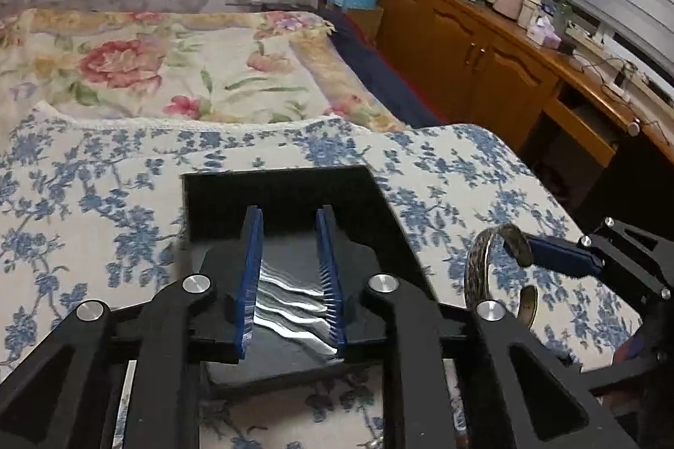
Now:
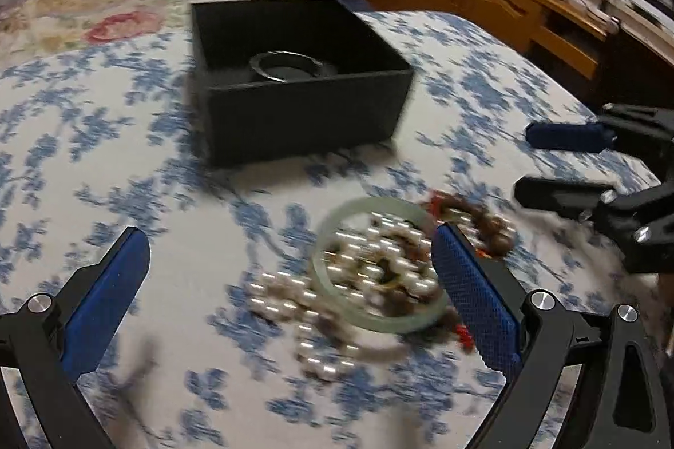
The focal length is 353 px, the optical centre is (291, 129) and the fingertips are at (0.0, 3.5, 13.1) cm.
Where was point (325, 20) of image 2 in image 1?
[341, 196]
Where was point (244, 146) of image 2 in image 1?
[246, 384]
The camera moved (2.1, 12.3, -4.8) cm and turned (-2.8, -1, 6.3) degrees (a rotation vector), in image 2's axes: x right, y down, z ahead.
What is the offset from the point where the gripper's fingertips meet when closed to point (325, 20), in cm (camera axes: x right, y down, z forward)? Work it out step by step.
Match in image 1: (341, 196)
Lens distortion: small
Corrected for the turn = (341, 196) rotated by (2.8, 1, -6.3) degrees = (353, 172)
Parallax in y = 172 - 20 = 152 px
Pixels from centre = 172 - 129 = 43 px
Depth = (focal length × move down - pixels from centre × move ahead) / parallax = (353 × 12.3 - 43 × (-4.8)) / 152 = (4341.9 - (-206.4)) / 152 = 4548.3 / 152 = 29.9 cm
Right of the camera ≈ 3.0 cm
Down from the camera ≈ -9.5 cm
Offset = (right, down, depth) - fingertips = (3.0, -9.5, 29.9) - (0.0, 3.5, 13.1) = (3.0, -13.0, 16.8) cm
Would closing now pinch that exact spot? no
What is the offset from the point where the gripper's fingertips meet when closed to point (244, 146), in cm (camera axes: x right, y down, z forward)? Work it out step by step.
Match in image 1: (246, 384)
Lens distortion: too large to triangulate
Estimated depth ≈ 20.1 cm
Right of the camera = (x - centre x) × depth / focal length = (244 - 291) × 20.1 / 353 = -2.7 cm
Down from the camera = (y - centre y) × depth / focal length = (146 - 129) × 20.1 / 353 = 1.0 cm
Offset = (right, down, depth) - fingertips = (-2.7, 1.0, 20.1) - (0.0, 3.5, 13.1) = (-2.7, -2.5, 7.0) cm
Would closing now pinch that exact spot? no
